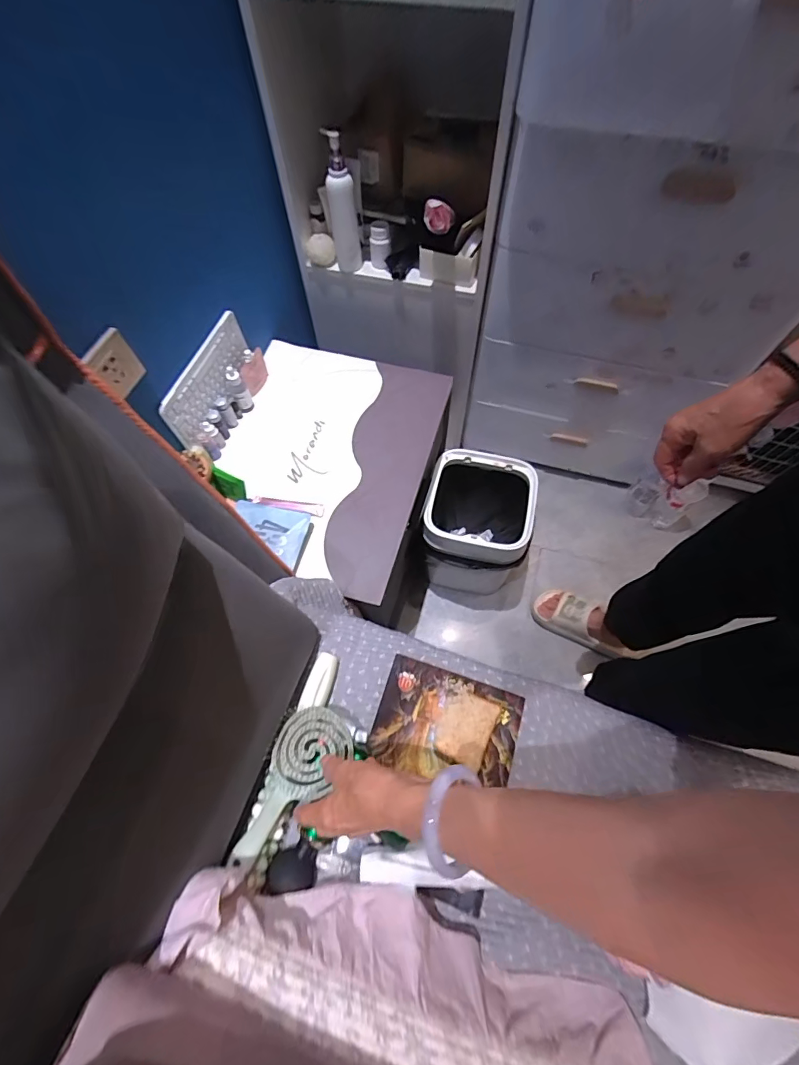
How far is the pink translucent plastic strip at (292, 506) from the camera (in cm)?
76.2
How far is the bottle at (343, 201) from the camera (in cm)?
81.9
